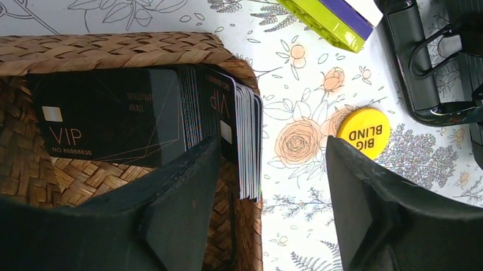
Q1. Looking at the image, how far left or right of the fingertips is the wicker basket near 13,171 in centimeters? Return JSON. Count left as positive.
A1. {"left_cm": 11.8}

